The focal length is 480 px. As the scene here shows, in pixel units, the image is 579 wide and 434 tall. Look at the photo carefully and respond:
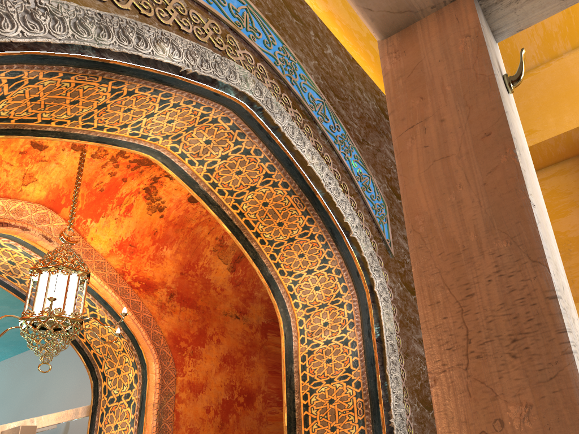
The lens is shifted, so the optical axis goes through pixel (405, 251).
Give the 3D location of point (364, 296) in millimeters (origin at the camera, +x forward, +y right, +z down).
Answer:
(4830, -400, 450)

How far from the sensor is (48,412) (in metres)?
7.70

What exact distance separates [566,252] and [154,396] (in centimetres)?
570

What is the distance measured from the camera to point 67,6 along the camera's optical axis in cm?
255

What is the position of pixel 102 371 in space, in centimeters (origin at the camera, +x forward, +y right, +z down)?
(632, -396, 158)

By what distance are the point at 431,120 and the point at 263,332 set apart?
24.7ft

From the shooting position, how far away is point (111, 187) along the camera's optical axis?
571cm

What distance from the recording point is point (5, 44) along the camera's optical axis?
7.52 feet

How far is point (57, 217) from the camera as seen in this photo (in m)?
5.33

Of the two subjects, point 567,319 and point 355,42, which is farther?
point 355,42

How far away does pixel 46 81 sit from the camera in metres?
2.78

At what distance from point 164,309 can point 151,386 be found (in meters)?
1.04

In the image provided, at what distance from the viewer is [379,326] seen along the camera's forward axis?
4799 millimetres

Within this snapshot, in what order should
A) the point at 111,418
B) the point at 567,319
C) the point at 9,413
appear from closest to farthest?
the point at 567,319
the point at 111,418
the point at 9,413

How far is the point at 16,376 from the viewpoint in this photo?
847cm

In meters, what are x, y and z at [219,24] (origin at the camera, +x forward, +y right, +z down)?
(3.93, -1.55, -1.86)

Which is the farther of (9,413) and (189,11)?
(9,413)

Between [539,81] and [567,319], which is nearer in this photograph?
[567,319]

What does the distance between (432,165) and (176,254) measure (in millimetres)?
6515

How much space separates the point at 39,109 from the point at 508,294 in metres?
3.53

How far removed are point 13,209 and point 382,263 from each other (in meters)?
3.86

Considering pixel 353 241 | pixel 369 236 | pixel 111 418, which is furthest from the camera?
pixel 111 418

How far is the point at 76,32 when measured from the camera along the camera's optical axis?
2.54 m
